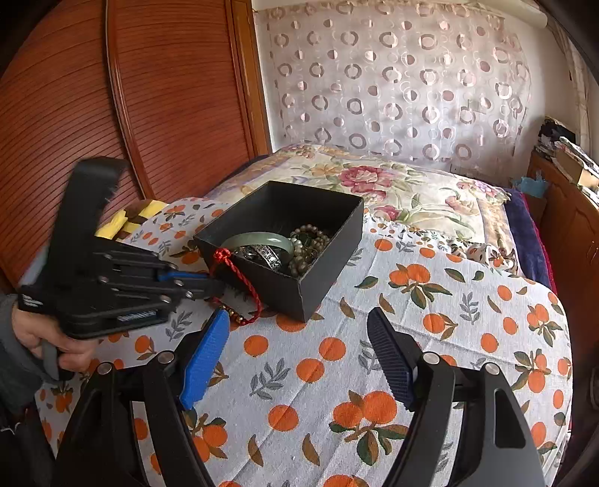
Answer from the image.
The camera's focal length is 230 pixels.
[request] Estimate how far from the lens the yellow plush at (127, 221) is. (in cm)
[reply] 51.7
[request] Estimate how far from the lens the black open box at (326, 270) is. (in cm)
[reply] 18.8
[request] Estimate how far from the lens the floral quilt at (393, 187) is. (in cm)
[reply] 92.0
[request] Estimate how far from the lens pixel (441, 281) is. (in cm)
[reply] 20.1
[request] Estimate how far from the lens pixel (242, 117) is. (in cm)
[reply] 112.5
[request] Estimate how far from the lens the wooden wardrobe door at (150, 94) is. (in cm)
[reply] 61.4
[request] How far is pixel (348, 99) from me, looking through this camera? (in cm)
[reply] 160.5
